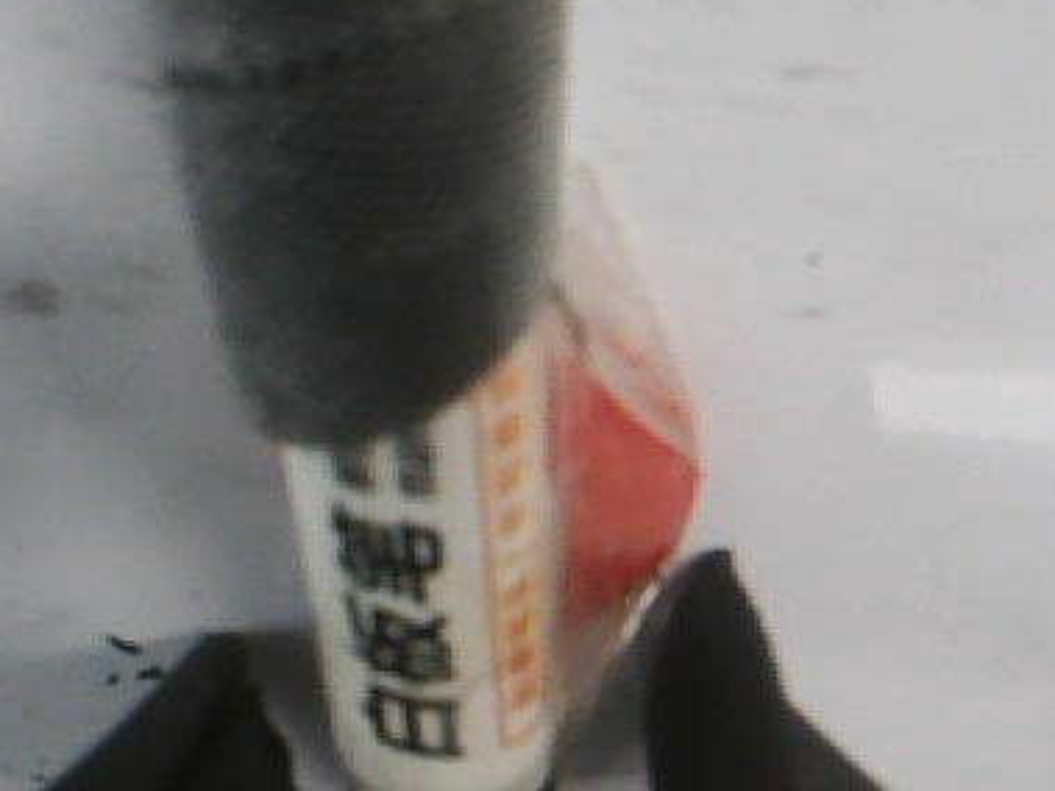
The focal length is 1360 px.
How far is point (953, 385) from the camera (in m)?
0.101
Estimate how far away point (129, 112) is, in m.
0.090
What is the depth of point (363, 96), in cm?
6.4
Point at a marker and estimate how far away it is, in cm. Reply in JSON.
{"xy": [427, 522], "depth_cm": 8.0}
